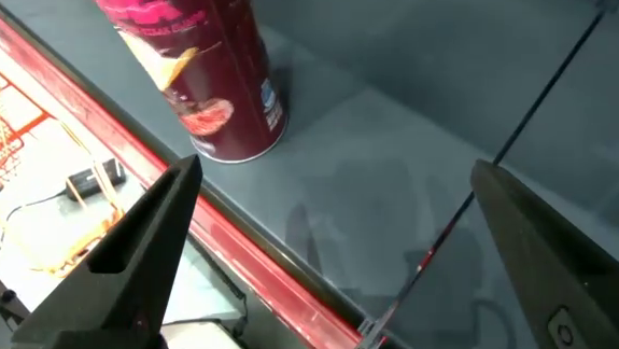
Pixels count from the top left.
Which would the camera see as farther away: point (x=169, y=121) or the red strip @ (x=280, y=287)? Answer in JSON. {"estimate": "point (x=169, y=121)"}
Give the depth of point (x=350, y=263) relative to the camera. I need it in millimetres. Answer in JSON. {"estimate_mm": 210}
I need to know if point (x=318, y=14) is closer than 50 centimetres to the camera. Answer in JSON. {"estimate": true}
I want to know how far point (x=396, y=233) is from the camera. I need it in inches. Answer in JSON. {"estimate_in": 8.5}
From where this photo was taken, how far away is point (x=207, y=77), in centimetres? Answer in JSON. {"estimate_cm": 15.8}
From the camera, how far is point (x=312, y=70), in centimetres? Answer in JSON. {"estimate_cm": 27.3}
